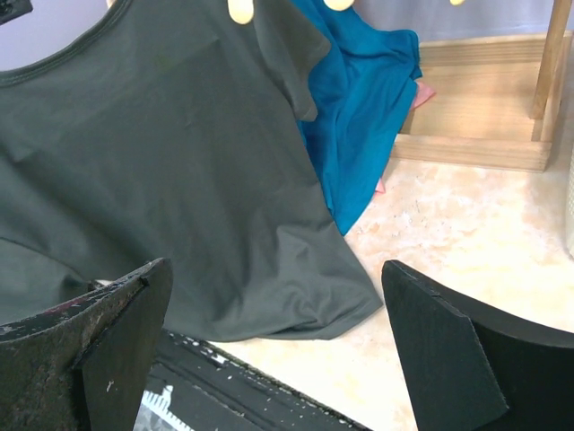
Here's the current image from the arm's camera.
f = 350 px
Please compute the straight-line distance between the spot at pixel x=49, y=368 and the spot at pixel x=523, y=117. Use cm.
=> 68.4
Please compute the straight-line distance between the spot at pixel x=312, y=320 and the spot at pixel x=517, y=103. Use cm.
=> 48.9
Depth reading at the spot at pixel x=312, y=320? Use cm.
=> 52.1
